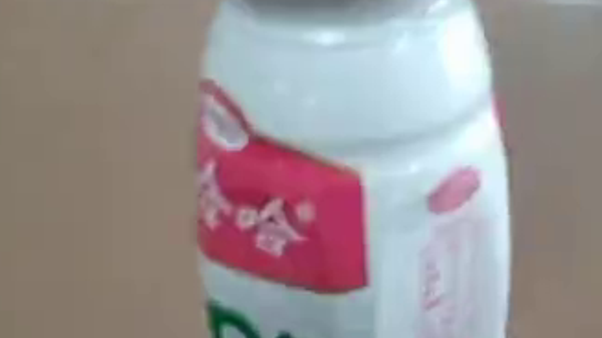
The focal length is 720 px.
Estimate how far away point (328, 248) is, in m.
0.110
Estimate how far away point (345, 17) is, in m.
0.097
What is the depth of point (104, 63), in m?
0.499
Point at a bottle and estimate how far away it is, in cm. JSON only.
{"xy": [354, 175], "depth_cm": 10.4}
